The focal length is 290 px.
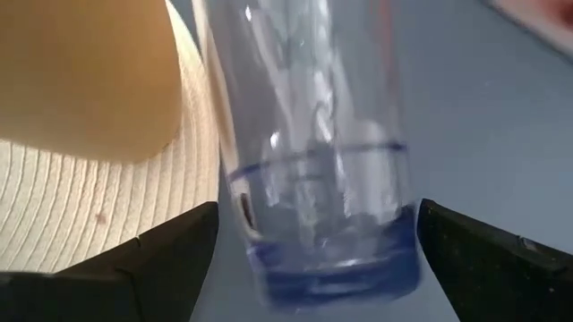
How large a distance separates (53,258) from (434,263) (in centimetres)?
15.0

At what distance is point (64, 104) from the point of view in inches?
2.74

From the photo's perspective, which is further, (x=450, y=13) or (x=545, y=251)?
(x=450, y=13)

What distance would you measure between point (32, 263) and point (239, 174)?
9.3 cm

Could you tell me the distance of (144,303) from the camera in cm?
6.3

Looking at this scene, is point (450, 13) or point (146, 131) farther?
point (450, 13)

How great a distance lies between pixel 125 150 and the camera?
11.6cm

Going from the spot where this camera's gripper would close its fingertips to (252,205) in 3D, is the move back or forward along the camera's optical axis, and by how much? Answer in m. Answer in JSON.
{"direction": "forward", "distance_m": 0.030}

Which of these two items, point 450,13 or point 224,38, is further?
point 450,13

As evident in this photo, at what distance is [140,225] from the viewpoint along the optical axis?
129mm

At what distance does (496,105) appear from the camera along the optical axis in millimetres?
175

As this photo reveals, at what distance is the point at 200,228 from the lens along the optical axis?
0.295ft

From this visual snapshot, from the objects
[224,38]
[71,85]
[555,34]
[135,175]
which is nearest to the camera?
[71,85]

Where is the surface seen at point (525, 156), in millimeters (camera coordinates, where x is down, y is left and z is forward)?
(-4, -137, 167)

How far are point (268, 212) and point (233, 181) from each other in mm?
23

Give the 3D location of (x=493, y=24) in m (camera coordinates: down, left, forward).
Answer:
(-0.094, -0.137, 0.194)

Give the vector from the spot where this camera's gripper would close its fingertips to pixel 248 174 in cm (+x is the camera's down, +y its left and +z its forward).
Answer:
(-1.3, 3.1, 3.4)

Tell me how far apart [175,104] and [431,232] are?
0.366 feet

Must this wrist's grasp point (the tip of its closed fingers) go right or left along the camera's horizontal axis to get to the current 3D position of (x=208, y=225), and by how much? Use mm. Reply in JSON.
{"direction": "left", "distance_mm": 37}

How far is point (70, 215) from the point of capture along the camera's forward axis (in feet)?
0.419

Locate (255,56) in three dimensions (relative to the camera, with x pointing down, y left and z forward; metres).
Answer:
(-0.058, 0.018, 0.159)

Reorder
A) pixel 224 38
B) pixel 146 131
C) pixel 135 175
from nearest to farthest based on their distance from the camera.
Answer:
1. pixel 146 131
2. pixel 135 175
3. pixel 224 38

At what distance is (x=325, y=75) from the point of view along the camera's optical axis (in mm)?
158

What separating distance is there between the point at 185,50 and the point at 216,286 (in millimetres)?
123

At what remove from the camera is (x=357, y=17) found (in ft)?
0.579

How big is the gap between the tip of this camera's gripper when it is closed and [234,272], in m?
0.052

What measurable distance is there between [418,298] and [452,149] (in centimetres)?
8.2
